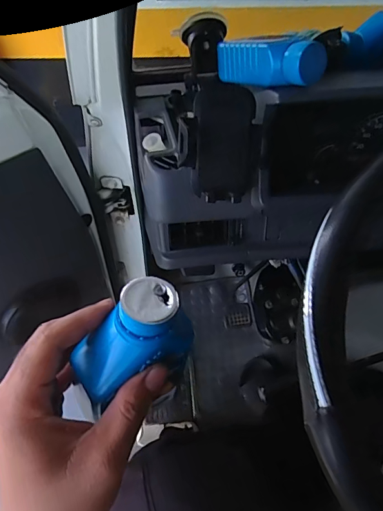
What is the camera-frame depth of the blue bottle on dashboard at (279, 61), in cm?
42.6
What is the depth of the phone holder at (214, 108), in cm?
45.5
